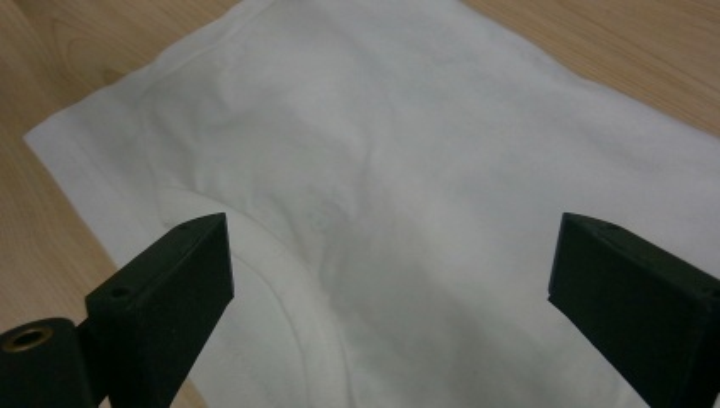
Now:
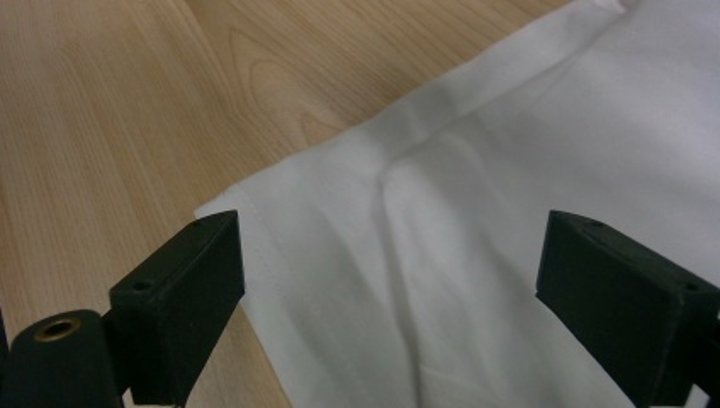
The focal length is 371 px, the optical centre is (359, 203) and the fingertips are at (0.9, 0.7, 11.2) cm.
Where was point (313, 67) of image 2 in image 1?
[115, 39]
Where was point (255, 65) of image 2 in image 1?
[72, 42]
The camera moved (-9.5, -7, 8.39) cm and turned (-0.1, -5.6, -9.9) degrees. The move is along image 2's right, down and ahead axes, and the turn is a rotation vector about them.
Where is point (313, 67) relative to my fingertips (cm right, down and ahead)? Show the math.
Match in image 1: (115, 39)
Lens distortion: small
Without the rotation = (115, 39) rotated by (0.1, 5.6, 9.9) degrees = (193, 12)
Disparity in x = 193 - 313 = -120 px
Pixels from centre = 193 - 359 = -166 px
Depth = (focal length * move right - pixels from centre * move ahead) / disparity = (371 * (-9.5) - (-166) * 8.39) / (-120) = (-3524.5 - (-1392.74)) / (-120) = -2131.76 / (-120) = 17.8 cm
Right of the camera = (x - centre x) * depth / focal length = (313 - 359) * 17.8 / 371 = -2.2 cm
Down from the camera = (y - centre y) * depth / focal length = (67 - 203) * 17.8 / 371 = -6.5 cm
Offset = (right, down, depth) - fingertips = (-2.2, -6.5, 17.8) - (0.9, 0.7, 11.2) = (-3.1, -7.2, 6.6) cm
If I closed now, would that point be between the fingertips? no
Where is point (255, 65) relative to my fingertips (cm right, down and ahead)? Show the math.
Match in image 1: (72, 42)
Lens distortion: small
Without the rotation = (72, 42) rotated by (0.1, 5.6, 9.9) degrees = (155, 10)
Disparity in x = 155 - 255 = -100 px
Pixels from centre = 155 - 359 = -204 px
Depth = (focal length * move right - pixels from centre * move ahead) / disparity = (371 * (-9.5) - (-204) * 8.39) / (-100) = (-3524.5 - (-1711.56)) / (-100) = -1812.94 / (-100) = 18.1 cm
Right of the camera = (x - centre x) * depth / focal length = (255 - 359) * 18.1 / 371 = -5.1 cm
Down from the camera = (y - centre y) * depth / focal length = (65 - 203) * 18.1 / 371 = -6.7 cm
Offset = (right, down, depth) - fingertips = (-5.1, -6.7, 18.1) - (0.9, 0.7, 11.2) = (-6.0, -7.4, 6.9) cm
If I closed now, would that point be between the fingertips? no
